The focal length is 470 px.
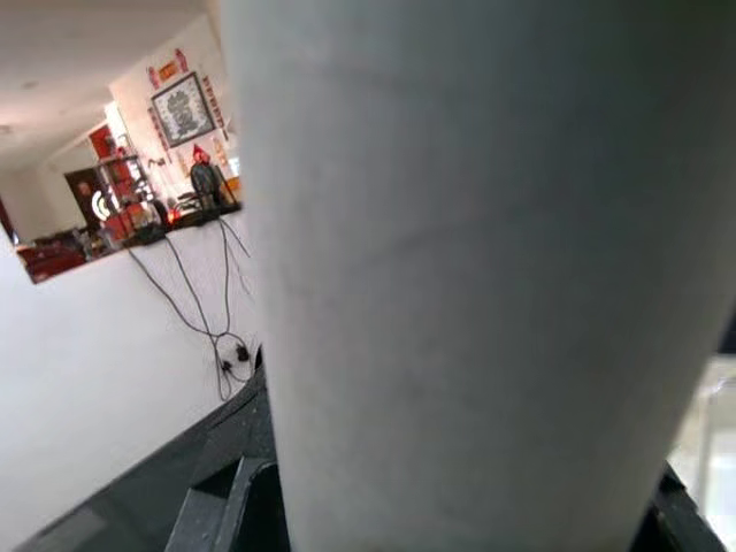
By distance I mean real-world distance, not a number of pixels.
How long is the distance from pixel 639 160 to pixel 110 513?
591 millimetres

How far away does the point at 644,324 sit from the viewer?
4.5 cm

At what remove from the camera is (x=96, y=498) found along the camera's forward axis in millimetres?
517

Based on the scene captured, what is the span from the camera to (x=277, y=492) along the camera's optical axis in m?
0.066

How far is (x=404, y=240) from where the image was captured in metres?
0.044

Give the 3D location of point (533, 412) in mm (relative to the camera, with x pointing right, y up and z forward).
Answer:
(17, -15, 48)

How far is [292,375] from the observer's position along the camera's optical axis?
0.185ft

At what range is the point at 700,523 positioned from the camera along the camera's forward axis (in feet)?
0.205

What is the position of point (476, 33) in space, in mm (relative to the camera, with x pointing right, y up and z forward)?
(9, 19, 37)

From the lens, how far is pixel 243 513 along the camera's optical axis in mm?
61

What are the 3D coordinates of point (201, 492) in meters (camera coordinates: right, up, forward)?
(-0.023, -0.030, 0.063)

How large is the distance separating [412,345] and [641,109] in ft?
0.096

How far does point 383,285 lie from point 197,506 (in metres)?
0.042

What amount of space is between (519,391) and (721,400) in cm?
40.2

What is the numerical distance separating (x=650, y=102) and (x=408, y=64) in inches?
0.79

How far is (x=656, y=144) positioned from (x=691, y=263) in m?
0.013

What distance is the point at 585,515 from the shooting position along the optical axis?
5.7 centimetres

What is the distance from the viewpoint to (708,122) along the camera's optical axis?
38mm
